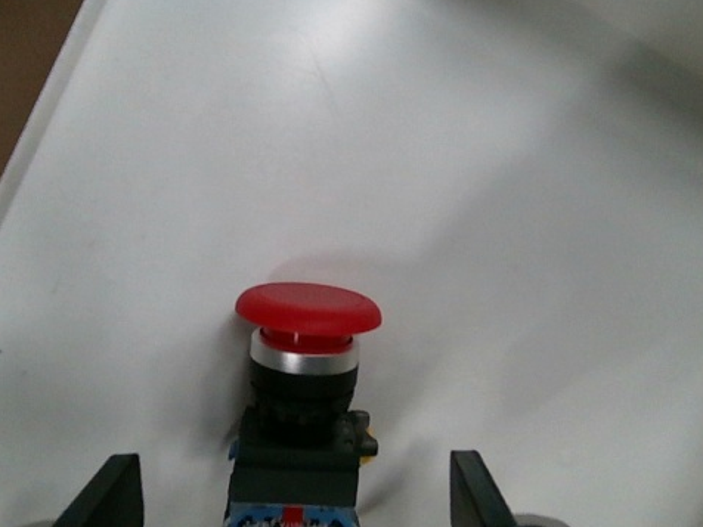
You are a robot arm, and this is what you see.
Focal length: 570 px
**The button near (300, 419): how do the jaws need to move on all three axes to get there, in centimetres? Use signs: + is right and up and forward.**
[0.2, 1.8, -1.1]

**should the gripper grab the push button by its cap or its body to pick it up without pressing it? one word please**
body

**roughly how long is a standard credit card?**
about 8.6 cm

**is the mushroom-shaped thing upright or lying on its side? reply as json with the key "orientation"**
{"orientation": "lying on its side"}

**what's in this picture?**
a red mushroom-head push button with a silver collar and black body on a whitish surface, with two dark gripper fingers at the bottom edge.

